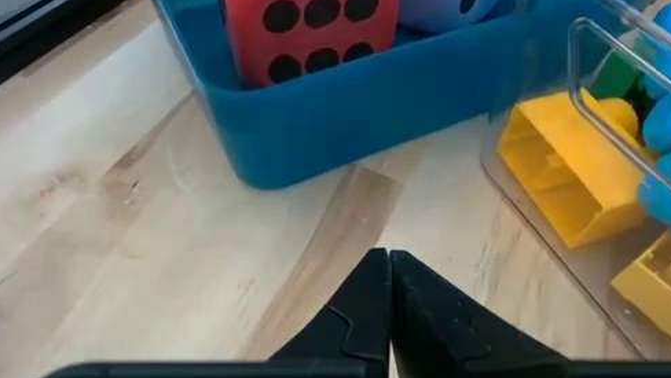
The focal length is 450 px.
Looking through the camera, the surface at (x=293, y=199) is about 21.0 cm away.
In the depth comparison of the surface at (x=87, y=35) and the surface at (x=523, y=303), the closer one is the surface at (x=523, y=303).
Relative to the camera, the surface at (x=519, y=28) sits at a depth of 19.9 cm.
The camera is separated from the surface at (x=338, y=113) by 18.6 cm.
From the camera's viewpoint, the closer of the surface at (x=358, y=296) and the surface at (x=327, y=35) is the surface at (x=358, y=296).
